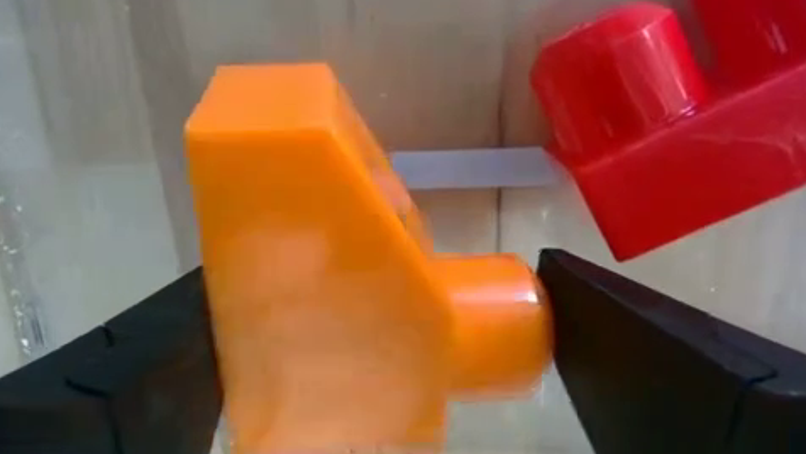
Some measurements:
If the orange brick located at 302,260 were packed so it is in the same image column as the red brick located at 727,73, would that mean pushing it right?
yes
Which direction, right or left in the image, do you nudge the orange brick located at 302,260 to move it nearer the red brick located at 727,73?
right
A curtain is lowered over the photo from its top edge. Which of the orange brick located at 302,260 or the red brick located at 727,73 gets covered first?
the red brick
